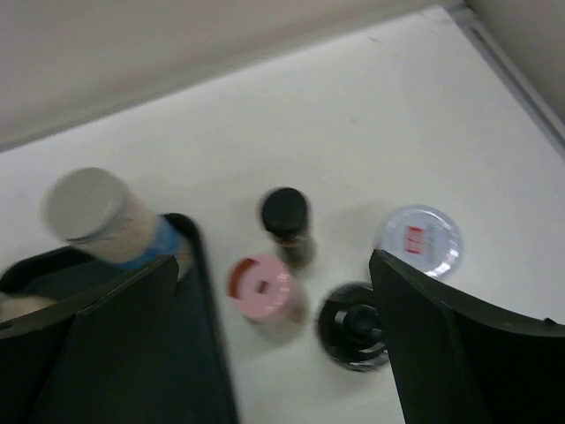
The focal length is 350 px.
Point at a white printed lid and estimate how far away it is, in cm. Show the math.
Location: (420, 234)
Edges: (390, 218), (461, 258)
Span in the image = √((461 - 390)² + (258 - 218)²) = 81 px
Actual span ≈ 5.7 cm
Distance = focal length × actual span / span in the image = 350 × 5.7 / 81 = 24.6 cm
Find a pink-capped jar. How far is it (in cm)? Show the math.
Location: (263, 291)
Edges: (246, 317), (290, 275)
Span in the image = √((290 - 246)² + (317 - 275)²) = 61 px
Actual span ≈ 4.2 cm
Distance = focal length × actual span / span in the image = 350 × 4.2 / 61 = 24.1 cm
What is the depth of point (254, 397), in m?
0.318
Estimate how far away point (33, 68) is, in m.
0.419
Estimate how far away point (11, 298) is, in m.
0.325
